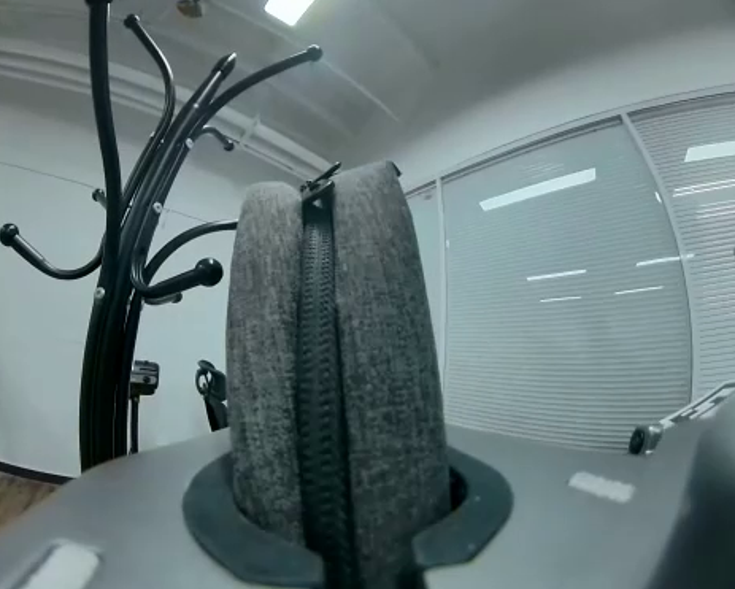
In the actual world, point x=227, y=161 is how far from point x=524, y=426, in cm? Approximately 269.5 centimetres.
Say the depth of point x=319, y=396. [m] About 0.065 metres.
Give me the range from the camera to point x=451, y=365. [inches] 45.5 inches, roughly.
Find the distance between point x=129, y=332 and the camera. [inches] Approximately 6.3 inches.
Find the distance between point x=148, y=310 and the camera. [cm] Its depth is about 121.0 centimetres.
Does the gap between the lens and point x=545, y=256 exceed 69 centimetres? yes
